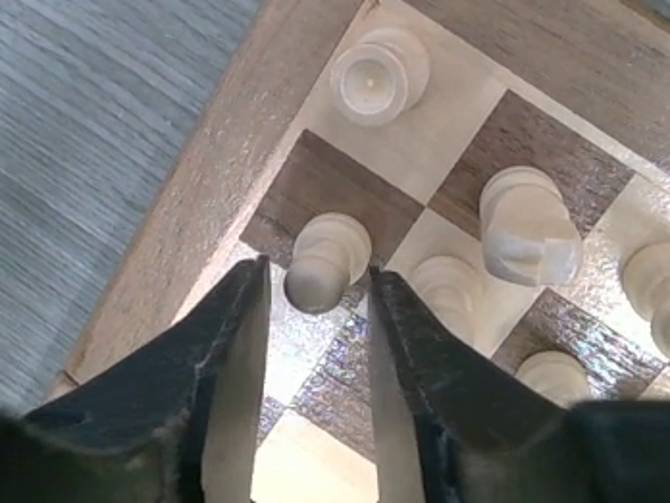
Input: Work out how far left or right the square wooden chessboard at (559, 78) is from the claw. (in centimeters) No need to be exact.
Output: right by 5 cm
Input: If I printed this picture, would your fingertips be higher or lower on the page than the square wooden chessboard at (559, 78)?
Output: lower
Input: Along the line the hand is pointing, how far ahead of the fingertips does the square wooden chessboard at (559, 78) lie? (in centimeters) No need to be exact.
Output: 3 cm
